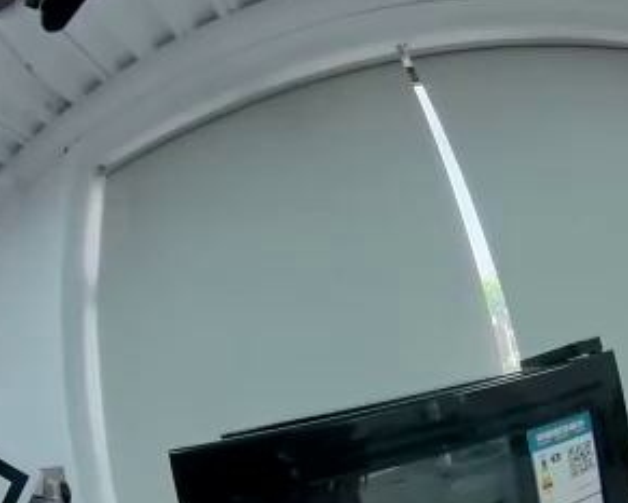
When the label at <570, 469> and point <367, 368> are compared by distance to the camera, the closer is the label at <570, 469>.
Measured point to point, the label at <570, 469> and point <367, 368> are 90 cm apart.
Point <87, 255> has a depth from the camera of 163 cm.
